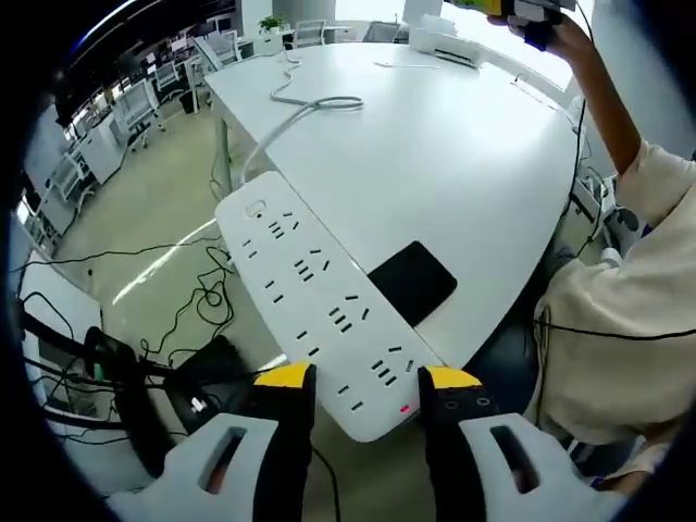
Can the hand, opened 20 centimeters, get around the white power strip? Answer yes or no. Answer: Yes.
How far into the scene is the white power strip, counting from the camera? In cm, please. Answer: 13.6 centimeters or so.
